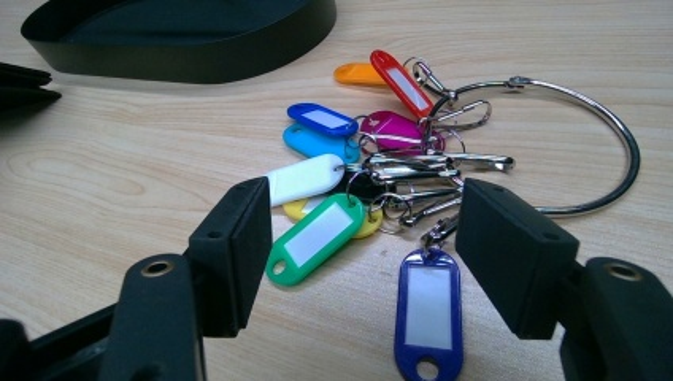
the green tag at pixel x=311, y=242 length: 4.8cm
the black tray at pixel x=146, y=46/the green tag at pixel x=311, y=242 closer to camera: the green tag
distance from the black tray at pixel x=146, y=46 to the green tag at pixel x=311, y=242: 19.3cm
